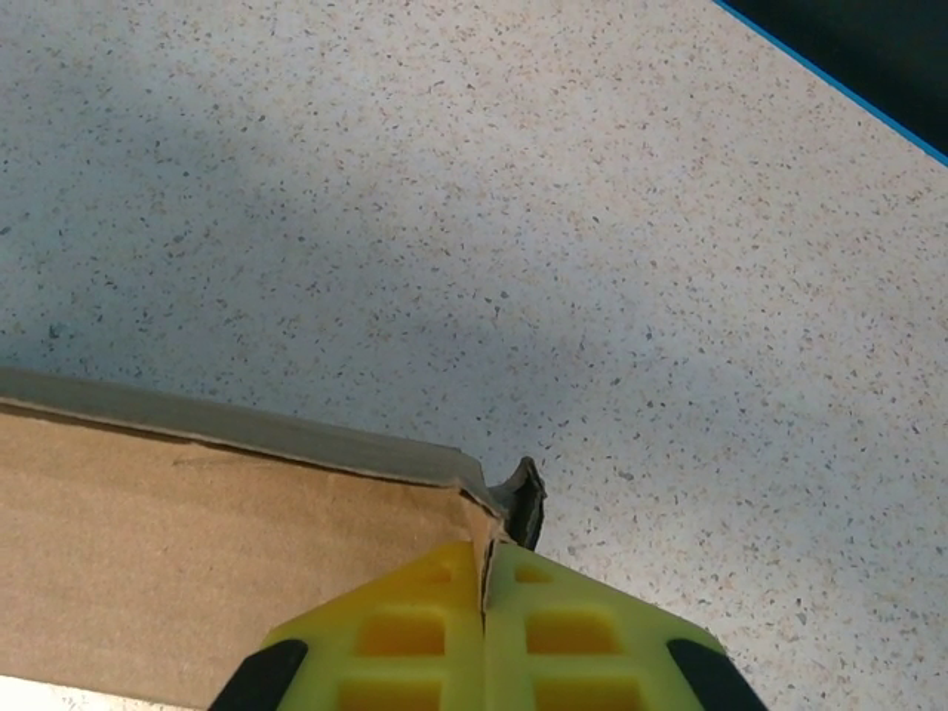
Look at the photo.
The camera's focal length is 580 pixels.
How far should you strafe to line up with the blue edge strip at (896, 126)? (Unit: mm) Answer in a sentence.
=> The arm's lateral step to align the jaws with the blue edge strip at (896, 126) is 262mm right.
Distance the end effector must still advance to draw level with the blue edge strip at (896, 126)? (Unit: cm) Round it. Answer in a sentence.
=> Moving straight along its axis, the tool tip reaches the level of the blue edge strip at (896, 126) after 32cm.
